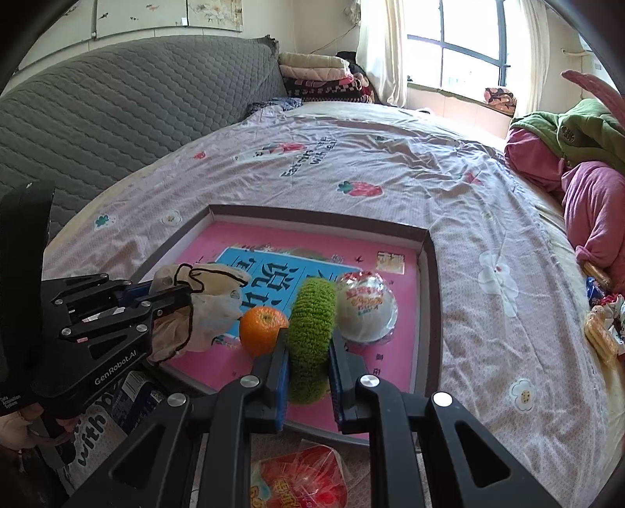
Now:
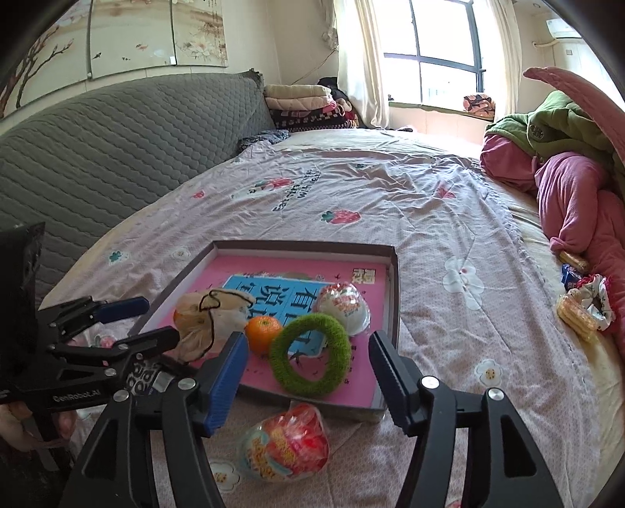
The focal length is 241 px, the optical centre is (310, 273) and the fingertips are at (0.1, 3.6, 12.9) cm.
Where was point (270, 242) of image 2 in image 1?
[276, 210]
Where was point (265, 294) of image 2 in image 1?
[268, 275]
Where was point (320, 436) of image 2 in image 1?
[339, 485]
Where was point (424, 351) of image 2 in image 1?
[460, 365]
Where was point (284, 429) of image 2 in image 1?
[292, 482]
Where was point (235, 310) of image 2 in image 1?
[225, 295]
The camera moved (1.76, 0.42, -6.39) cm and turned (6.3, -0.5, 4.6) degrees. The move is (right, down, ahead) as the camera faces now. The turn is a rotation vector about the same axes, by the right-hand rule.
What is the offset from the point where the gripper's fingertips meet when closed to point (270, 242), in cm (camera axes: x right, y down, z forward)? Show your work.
Same point in image 1: (276, 210)
Lens distortion: small
Without the rotation = (276, 210) rotated by (-6.3, 0.5, -4.6) degrees = (275, 240)
Shift in x = 275 − 270 = 5 px, too small to triangulate
Depth ≈ 37.0 cm
Right of the camera ≈ -6.3 cm
Down from the camera ≈ -4.9 cm
Offset = (right, down, depth) − fingertips = (-6.3, -4.9, 37.0) − (0.1, 3.6, 12.9) = (-6.4, -8.5, 24.1) cm
Is that point where the fingertips would close? no
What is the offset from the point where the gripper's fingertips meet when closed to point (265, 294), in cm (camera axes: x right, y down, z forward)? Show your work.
Same point in image 1: (268, 275)
Lens distortion: too large to triangulate
Depth ≈ 30.9 cm
Right of the camera = (x − centre x) × depth ÷ focal length = (265 − 310) × 30.9 ÷ 241 = -5.8 cm
Down from the camera = (y − centre y) × depth ÷ focal length = (294 − 273) × 30.9 ÷ 241 = 2.7 cm
Offset = (right, down, depth) − fingertips = (-5.8, 2.7, 30.9) − (0.1, 3.6, 12.9) = (-5.9, -0.9, 18.0) cm
Is that point where the fingertips would close? no
